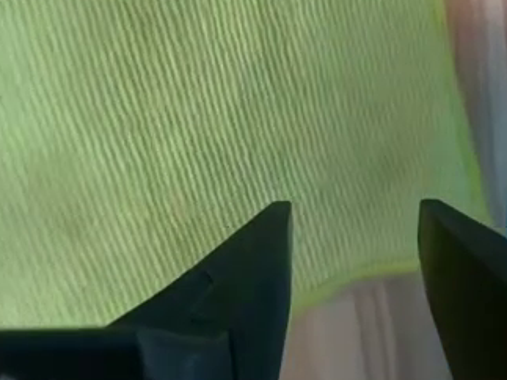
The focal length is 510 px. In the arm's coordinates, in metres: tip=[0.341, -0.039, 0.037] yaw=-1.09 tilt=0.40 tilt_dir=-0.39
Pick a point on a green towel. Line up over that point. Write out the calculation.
Green towel: at (127, 36)
Going straight down, the gripper lands at: (297, 180)
Offset right in the image ≈ -0.047 m
Offset up in the image ≈ 0.042 m
Image right, in the arm's axes = (cos(yaw), sin(yaw)) = (cos(-1.09), sin(-1.09)) = (0.462, -0.887)
Image up, in the arm's axes = (-sin(yaw), cos(yaw)) = (0.887, 0.462)
Move = offset right × image right + offset up × image up = -0.047 × (0.462, -0.887) + 0.042 × (0.887, 0.462) = (0.016, 0.061) m
New position = tip + move = (0.341, -0.039) + (0.016, 0.061) = (0.357, 0.022) m
Distance to move = √(0.016² + 0.061²) = 0.063 m
Already lined up (within 0.02 m)? 0.063 ≥ 0.02, so no
